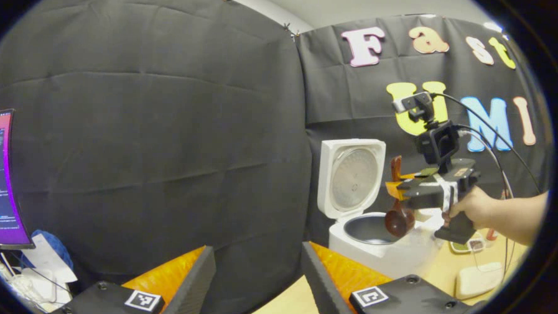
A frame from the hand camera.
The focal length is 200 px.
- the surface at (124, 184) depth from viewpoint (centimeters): 48
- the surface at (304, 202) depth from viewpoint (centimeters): 117
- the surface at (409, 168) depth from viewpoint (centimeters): 87
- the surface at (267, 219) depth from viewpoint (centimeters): 96
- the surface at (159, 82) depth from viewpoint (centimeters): 56
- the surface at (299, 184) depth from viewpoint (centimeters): 115
